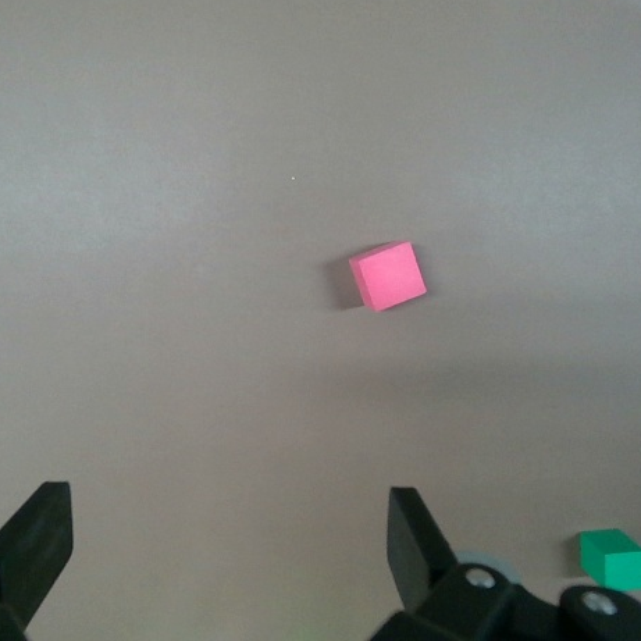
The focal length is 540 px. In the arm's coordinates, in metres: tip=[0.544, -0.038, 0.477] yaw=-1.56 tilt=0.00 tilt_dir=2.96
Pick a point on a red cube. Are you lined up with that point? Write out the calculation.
Red cube: pixel (388, 274)
Going straight down, the gripper lands at: (256, 328)
Error right in the image: about 0.144 m
Error up in the image: about 0.062 m
Image right, in the arm's axes = (cos(yaw), sin(yaw)) = (cos(-1.56), sin(-1.56)) = (0.011, -1.000)
Image up, in the arm's axes = (-sin(yaw), cos(yaw)) = (1.000, 0.011)
Move = error right * image right + error up * image up = 0.144 * (0.011, -1.000) + 0.062 * (1.000, 0.011) = (0.064, -0.143) m
Goal = tip + move = (0.544, -0.038) + (0.064, -0.143) = (0.608, -0.181) m
Length of the move = sqrt(0.064^2 + (-0.143)^2) = 0.157 m
Lined up (within 0.02 m)? 0.157 >= 0.02, so no
